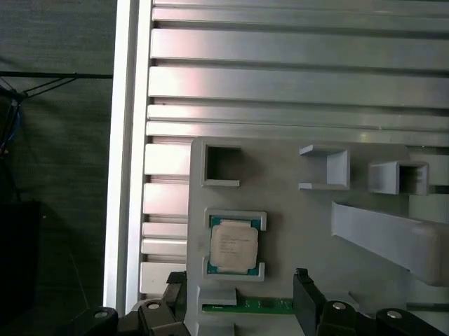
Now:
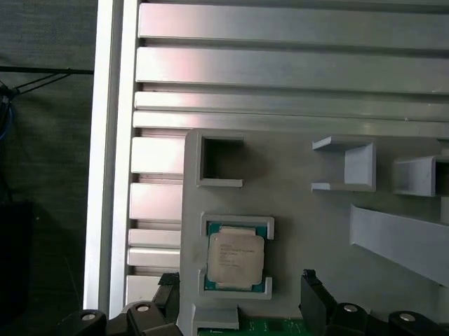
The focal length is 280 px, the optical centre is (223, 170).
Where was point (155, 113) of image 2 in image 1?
[165, 123]
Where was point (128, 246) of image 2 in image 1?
[142, 237]
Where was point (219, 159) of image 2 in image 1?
[220, 163]
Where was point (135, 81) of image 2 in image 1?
[148, 96]
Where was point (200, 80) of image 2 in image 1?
[204, 95]
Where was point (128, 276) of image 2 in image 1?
[142, 263]
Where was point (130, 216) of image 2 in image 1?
[144, 211]
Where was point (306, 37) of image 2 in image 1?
[295, 58]
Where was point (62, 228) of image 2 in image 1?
[68, 226]
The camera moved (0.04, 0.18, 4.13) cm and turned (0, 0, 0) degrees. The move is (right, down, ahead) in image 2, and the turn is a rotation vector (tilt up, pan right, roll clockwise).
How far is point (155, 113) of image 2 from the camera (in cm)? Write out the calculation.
Same point in image 1: (165, 123)
Lens distortion: small
With the camera's turn undone = (165, 123) rotated by (0, 0, 0) degrees = (165, 123)
Parallax in x = 165 − 155 = 10 px
Pixels from centre = 165 − 223 = -58 px
Depth = (focal length × move right − pixels from centre × move ahead) ÷ parallax = (280 × 0.04 − (-58) × 4.13) ÷ 10 = (11.2 − (-239.54)) ÷ 10 = 250.74 ÷ 10 = 25.1 cm
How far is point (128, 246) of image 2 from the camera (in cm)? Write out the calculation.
Same point in image 1: (142, 237)
Lens distortion: small
With the camera's turn undone = (142, 237) rotated by (0, 0, 0) degrees = (142, 237)
Parallax in x = 142 − 128 = 14 px
Pixels from centre = 142 − 223 = -81 px
Depth = (focal length × move right − pixels from centre × move ahead) ÷ parallax = (280 × 0.04 − (-81) × 4.13) ÷ 14 = (11.2 − (-334.53)) ÷ 14 = 345.73 ÷ 14 = 24.7 cm
